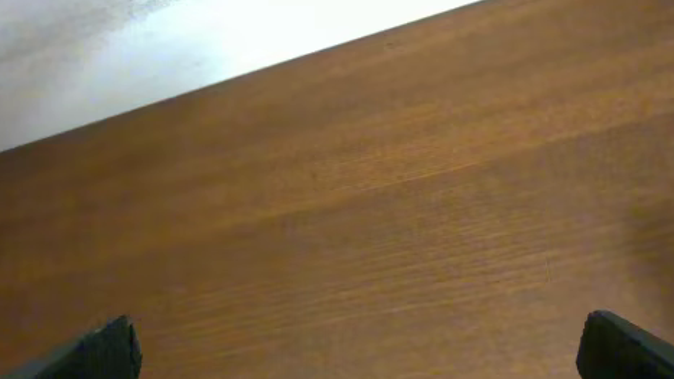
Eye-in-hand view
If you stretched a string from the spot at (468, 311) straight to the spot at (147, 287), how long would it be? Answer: 11.2 in
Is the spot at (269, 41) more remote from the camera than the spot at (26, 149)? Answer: nope
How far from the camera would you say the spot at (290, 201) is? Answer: 16.6 in
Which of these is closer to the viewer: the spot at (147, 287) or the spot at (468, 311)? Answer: the spot at (468, 311)
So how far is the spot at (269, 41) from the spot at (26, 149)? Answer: 11.9 in
